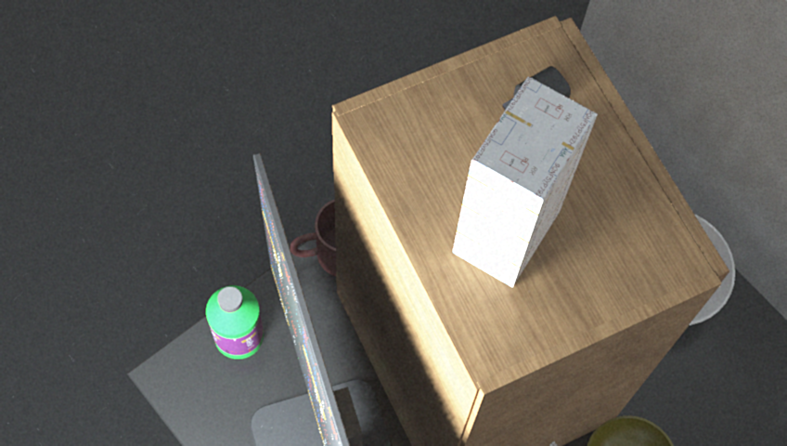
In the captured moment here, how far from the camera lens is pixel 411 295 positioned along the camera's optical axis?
1.199 metres

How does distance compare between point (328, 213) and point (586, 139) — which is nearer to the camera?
point (586, 139)

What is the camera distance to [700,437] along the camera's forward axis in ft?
5.266

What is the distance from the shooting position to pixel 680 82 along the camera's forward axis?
171.4cm

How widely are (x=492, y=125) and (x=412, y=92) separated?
87mm

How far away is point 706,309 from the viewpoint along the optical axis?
164.4 centimetres

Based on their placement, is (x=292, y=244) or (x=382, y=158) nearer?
(x=382, y=158)

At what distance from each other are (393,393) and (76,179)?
1.386 meters

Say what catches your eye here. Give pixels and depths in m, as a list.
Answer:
- bottle (235,321): 1.525 m

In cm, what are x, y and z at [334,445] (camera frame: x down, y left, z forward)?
(23.0, 6.1, 125.7)

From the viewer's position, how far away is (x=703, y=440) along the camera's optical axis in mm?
1603

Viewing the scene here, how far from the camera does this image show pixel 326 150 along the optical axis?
9.037 ft

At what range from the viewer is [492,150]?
97.3 centimetres

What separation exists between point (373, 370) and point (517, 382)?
536 mm

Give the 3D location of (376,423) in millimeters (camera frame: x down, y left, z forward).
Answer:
(261, 22, 1588)

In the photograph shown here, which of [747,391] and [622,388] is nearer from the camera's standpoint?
[622,388]

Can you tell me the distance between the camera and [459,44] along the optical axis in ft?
9.450

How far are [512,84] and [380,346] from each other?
0.430 meters
